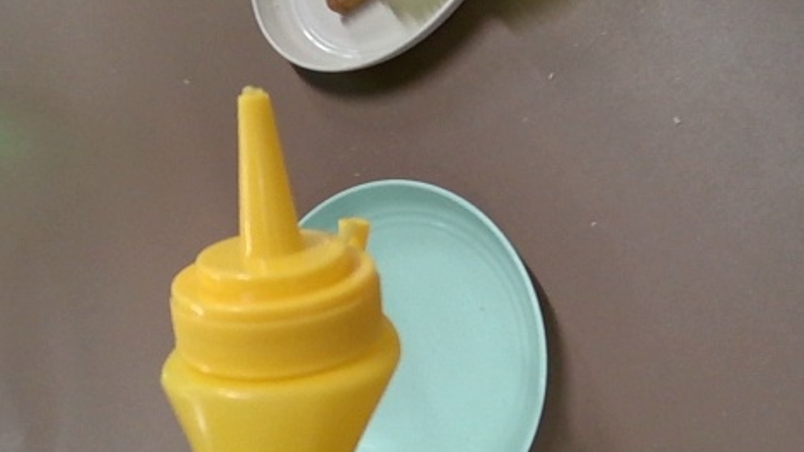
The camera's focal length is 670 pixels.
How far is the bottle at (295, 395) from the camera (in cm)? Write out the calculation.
Physical size ≈ 3.6 cm
Opposite edges: (169, 357), (367, 418)
Size in pixels = √((367 - 169)² + (418 - 357)²) = 207 px
Distance from the camera = focal length × physical size / size in pixels = 670 × 3.6 / 207 = 11.7 cm
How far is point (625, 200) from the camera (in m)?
0.326
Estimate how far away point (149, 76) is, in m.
0.576
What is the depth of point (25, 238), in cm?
66.5
